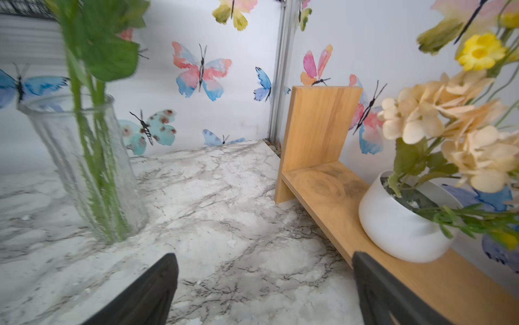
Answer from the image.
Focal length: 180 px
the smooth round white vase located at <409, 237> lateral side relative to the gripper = Right
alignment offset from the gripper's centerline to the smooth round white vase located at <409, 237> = Right: 166 mm, down: 75 mm
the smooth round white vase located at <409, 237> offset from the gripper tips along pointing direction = 86 mm
